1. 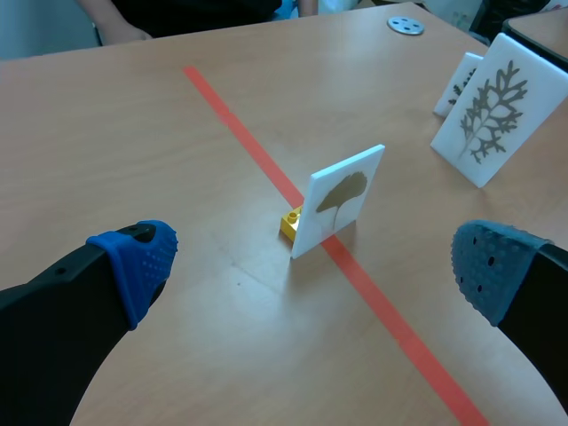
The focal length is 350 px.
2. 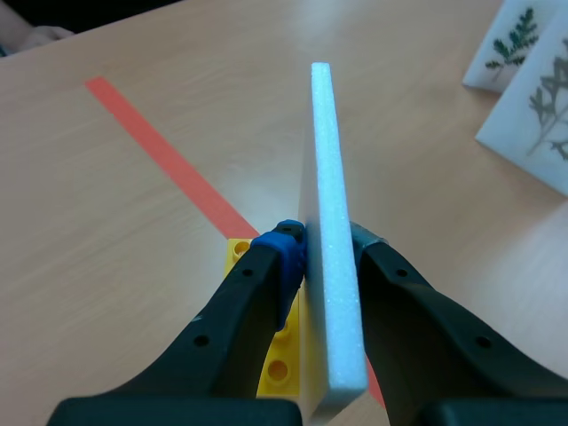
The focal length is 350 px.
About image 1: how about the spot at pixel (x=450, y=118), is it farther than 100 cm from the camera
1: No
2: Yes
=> 1
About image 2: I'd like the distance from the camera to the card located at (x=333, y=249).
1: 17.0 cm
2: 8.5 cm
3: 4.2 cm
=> 2
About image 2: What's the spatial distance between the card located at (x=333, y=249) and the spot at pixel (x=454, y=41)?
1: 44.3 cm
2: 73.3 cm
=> 1
